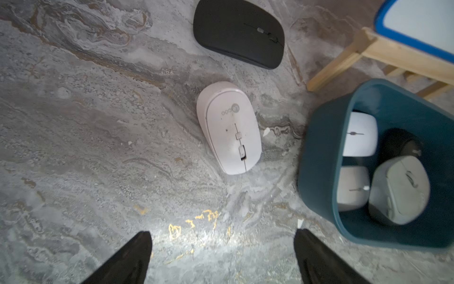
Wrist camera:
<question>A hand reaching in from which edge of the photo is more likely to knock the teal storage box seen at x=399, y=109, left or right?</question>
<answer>Right</answer>
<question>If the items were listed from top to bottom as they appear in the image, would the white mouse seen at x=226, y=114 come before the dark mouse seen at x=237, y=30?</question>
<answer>No</answer>
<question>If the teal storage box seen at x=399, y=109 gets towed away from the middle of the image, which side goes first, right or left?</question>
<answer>Right</answer>
